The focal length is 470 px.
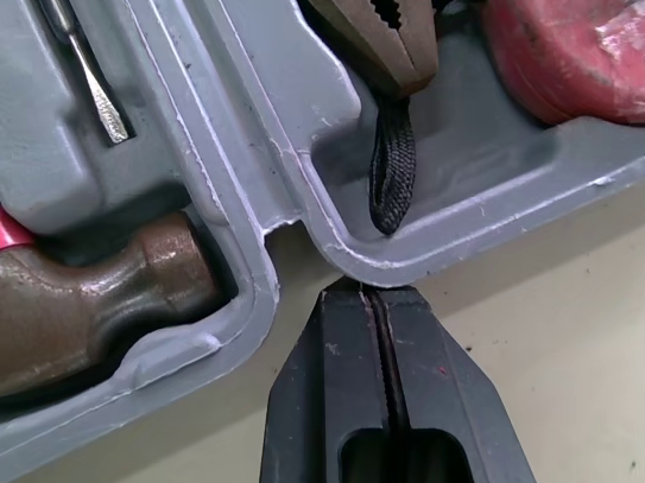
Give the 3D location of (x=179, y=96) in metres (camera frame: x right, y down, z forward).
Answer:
(-0.025, -0.025, 0.082)

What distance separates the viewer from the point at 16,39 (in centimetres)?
8.7

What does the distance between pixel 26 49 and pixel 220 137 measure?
0.135ft

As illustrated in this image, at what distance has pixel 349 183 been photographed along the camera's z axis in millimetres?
90

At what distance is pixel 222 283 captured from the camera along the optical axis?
85 mm

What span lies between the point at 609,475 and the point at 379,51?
103 mm

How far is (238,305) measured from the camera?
8.1cm

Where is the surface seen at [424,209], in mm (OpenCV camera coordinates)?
(20, -6, 93)

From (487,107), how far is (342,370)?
2.51 inches

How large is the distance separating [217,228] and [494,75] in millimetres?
66

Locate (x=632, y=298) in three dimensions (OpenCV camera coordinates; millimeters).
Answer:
(69, 13, 102)

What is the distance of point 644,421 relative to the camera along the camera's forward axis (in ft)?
0.331

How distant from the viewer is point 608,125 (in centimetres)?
8.9

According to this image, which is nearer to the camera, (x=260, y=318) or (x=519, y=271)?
(x=260, y=318)

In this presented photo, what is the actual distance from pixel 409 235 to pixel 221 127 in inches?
1.52

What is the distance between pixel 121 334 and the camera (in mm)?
85

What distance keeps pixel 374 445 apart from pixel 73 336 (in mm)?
59

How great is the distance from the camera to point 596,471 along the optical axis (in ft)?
0.327

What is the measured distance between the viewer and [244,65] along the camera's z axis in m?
0.086
